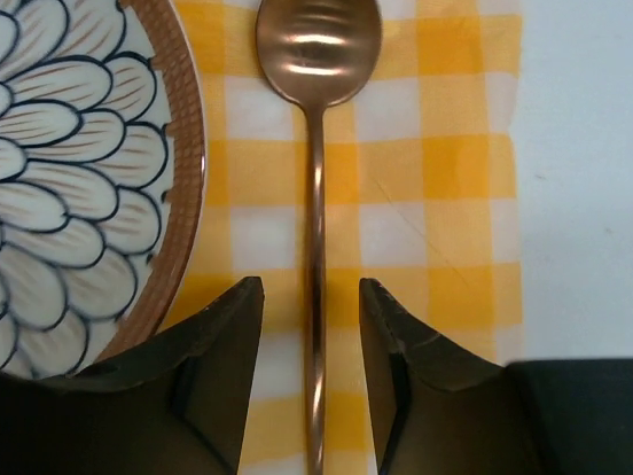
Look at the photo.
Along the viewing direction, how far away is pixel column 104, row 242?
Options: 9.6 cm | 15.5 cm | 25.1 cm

15.5 cm

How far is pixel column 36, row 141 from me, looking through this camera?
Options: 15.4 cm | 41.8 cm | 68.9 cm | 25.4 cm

15.4 cm

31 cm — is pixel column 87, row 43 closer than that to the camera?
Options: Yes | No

Yes

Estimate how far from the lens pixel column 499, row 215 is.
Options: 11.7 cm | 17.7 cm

17.7 cm

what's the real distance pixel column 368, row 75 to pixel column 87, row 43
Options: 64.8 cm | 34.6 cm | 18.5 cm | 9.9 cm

9.9 cm

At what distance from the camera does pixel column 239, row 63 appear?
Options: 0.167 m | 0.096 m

0.167 m

